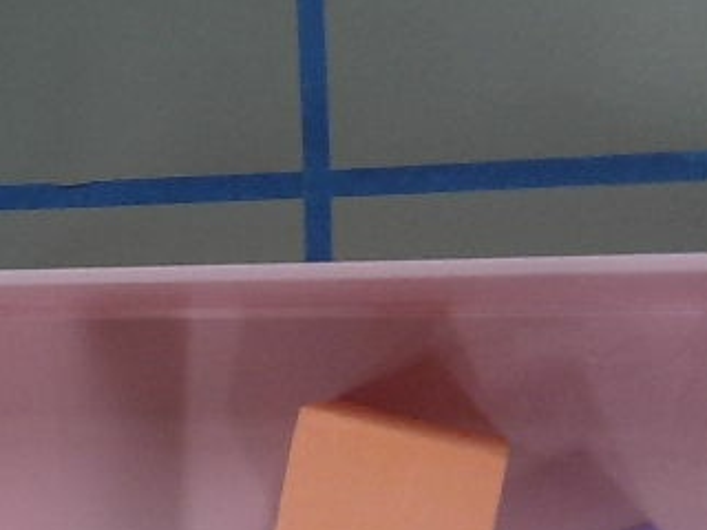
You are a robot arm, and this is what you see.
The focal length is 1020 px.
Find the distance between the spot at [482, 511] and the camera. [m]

About 0.290m.

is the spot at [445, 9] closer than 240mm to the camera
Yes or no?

no

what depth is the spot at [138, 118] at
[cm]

Depth: 38.0cm.

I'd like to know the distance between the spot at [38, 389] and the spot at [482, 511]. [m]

It's about 0.179m.

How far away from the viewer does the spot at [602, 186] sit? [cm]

Close to 35.4cm.

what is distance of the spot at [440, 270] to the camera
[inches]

10.2in from the camera.

